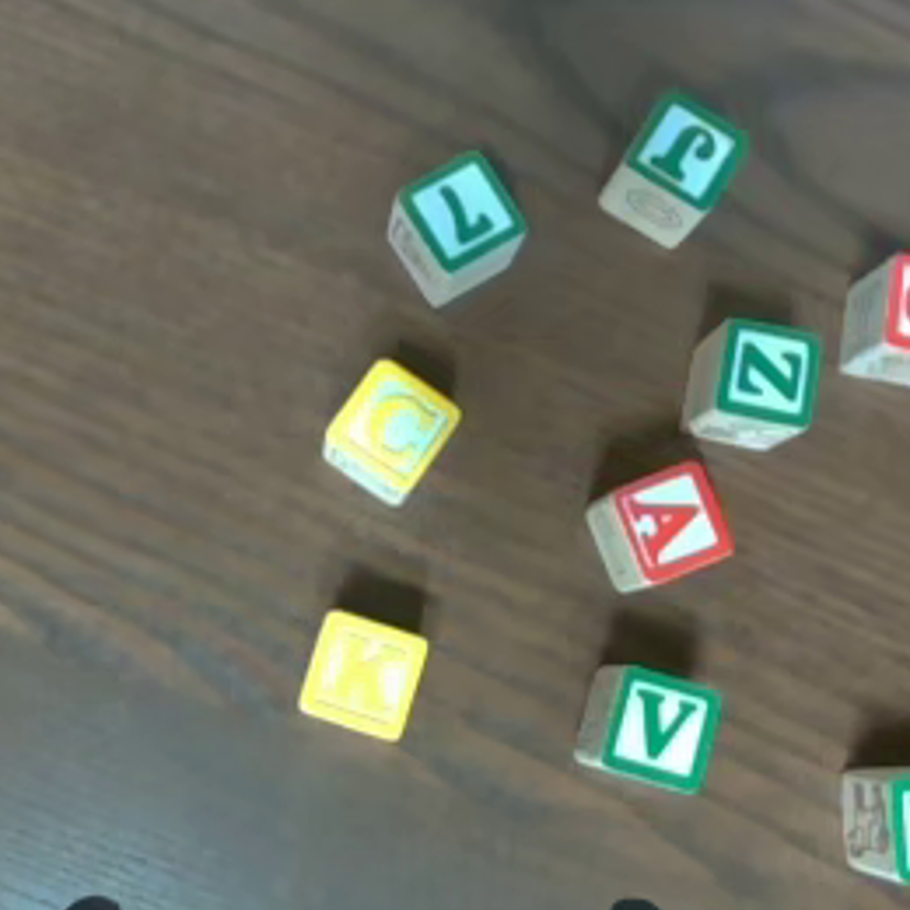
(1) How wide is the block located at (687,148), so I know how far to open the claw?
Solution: 31 millimeters wide.
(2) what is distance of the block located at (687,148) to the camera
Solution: The camera is 345 millimeters from the block located at (687,148).
